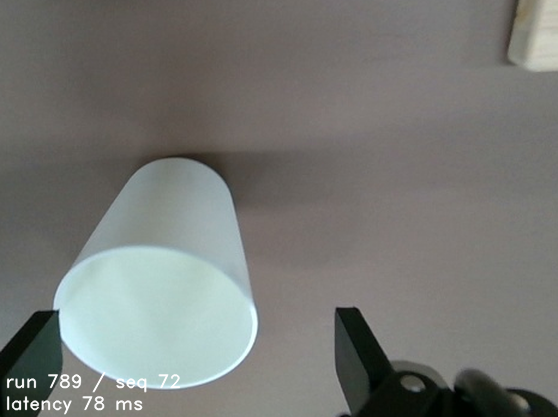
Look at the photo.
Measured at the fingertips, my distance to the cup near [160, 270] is 62 mm.
